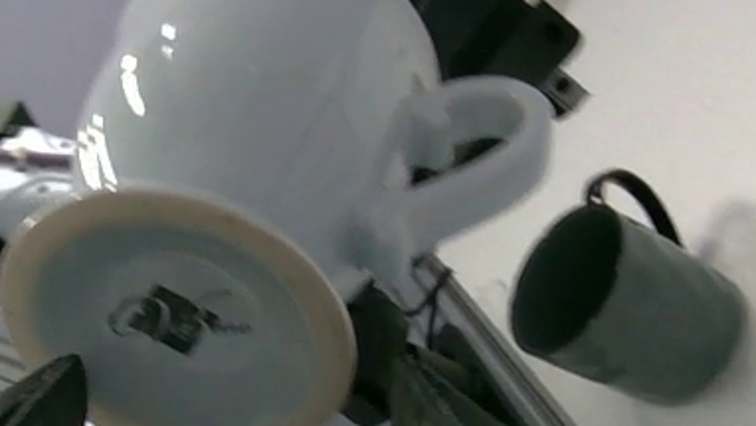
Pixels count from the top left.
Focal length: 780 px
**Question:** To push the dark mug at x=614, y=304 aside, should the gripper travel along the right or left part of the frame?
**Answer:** right

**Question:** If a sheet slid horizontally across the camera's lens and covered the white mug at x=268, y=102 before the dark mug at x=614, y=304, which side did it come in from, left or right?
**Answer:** left

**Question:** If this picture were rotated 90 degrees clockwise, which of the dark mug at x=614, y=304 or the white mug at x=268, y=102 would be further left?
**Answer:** the dark mug

